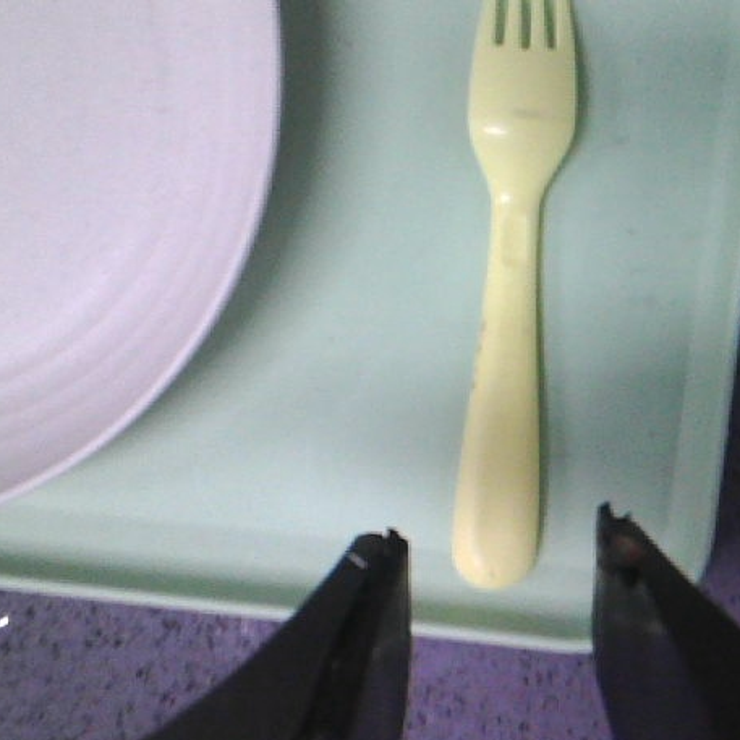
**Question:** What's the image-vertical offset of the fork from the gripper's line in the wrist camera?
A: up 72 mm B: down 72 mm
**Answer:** A

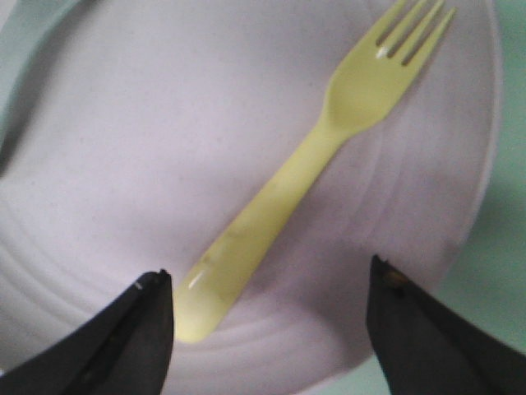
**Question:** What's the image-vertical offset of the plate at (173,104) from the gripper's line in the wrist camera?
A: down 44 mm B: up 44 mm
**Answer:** B

